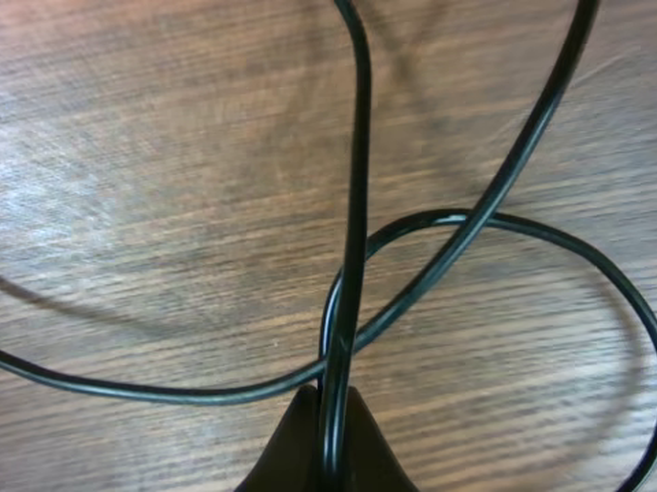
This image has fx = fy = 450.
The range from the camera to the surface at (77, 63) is 11.2 centimetres.
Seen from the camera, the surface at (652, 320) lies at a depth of 12.3 centimetres.
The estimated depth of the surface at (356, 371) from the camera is 12.6 centimetres.
